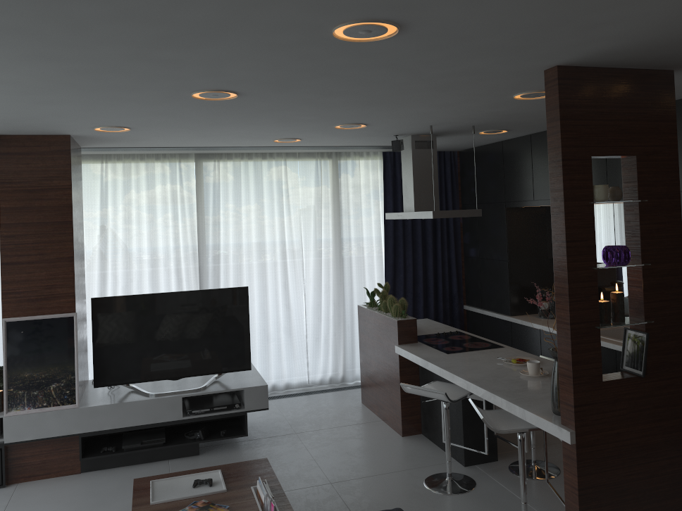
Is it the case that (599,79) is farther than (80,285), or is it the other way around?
(80,285)

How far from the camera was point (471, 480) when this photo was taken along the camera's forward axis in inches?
173

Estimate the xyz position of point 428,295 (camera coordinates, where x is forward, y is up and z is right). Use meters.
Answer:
(7.20, -0.46, 1.00)

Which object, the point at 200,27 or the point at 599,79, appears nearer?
the point at 200,27

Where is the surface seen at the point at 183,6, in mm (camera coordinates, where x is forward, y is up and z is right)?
(1960, 806, -511)

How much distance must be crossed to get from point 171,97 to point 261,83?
60 cm

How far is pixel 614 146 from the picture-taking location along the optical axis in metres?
3.10

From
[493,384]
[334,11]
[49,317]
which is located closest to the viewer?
[334,11]

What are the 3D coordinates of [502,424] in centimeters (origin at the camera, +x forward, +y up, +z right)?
(362, -95, 92)

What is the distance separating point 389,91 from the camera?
3.50 meters

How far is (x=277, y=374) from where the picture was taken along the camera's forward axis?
6762mm

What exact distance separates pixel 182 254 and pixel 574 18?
498cm

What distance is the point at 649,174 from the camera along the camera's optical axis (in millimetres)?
3173

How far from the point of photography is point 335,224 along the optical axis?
6874 mm

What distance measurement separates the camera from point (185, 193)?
643cm

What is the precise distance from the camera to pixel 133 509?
11.3 ft

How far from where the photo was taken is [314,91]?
134 inches

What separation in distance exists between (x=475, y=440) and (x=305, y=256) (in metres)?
2.86

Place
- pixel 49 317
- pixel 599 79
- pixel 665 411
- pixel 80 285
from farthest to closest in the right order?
pixel 80 285 > pixel 49 317 > pixel 665 411 > pixel 599 79

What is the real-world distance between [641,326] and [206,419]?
3.30 metres

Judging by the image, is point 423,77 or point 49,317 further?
point 49,317

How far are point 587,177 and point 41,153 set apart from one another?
3823 mm

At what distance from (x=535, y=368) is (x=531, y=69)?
1.99m
